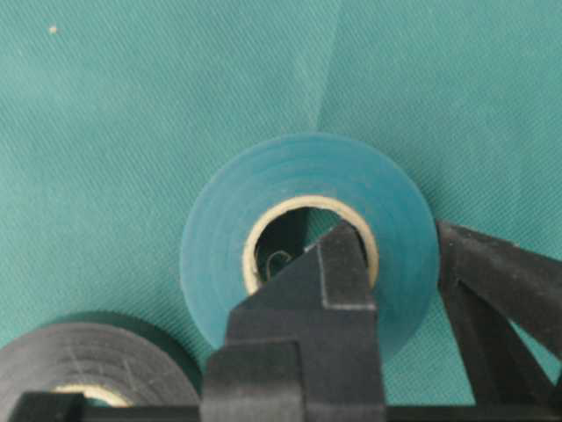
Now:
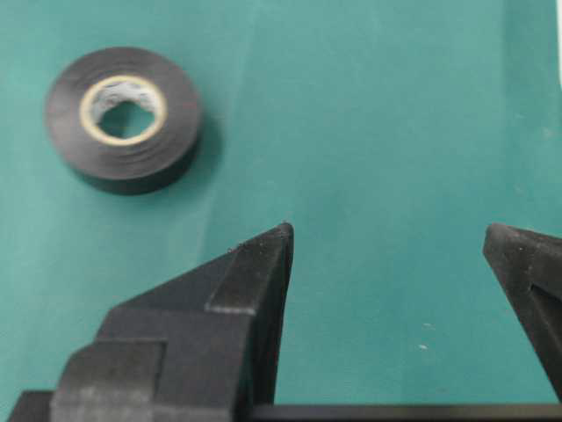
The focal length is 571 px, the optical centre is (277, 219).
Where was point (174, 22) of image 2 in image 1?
[157, 210]
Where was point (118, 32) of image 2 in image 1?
[62, 238]
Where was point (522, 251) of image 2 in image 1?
on the gripper
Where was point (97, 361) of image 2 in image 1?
on the gripper
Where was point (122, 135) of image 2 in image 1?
out of view
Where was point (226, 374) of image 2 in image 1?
on the gripper
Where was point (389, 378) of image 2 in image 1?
out of view
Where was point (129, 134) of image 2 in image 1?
out of view
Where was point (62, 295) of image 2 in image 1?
out of view
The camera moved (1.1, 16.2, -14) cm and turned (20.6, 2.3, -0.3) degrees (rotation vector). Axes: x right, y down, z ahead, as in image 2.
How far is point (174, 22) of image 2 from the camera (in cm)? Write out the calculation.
Same point in image 1: (157, 210)
Lens distortion: small
Without the rotation = (157, 210) rotated by (-20.6, -2.3, 0.3) degrees = (124, 424)
Disparity in y = 424 − 22 = 402 px
Pixels from centre = 424 − 219 = 205 px
Depth = (focal length × move down − pixels from centre × move ahead) / disparity = (571 × 16.2 − 205 × (-14)) / 402 = (9250.2 − (-2870)) / 402 = 12120.2 / 402 = 30.1 cm
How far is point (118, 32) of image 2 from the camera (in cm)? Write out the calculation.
Same point in image 1: (62, 238)
Lens distortion: small
Without the rotation = (62, 238) rotated by (-20.6, -2.3, 0.3) degrees = (15, 457)
Disparity in y = 457 − 32 = 425 px
Pixels from centre = 457 − 219 = 238 px
Depth = (focal length × move down − pixels from centre × move ahead) / disparity = (571 × 16.2 − 238 × (-14)) / 425 = (9250.2 − (-3332)) / 425 = 12582.2 / 425 = 29.6 cm
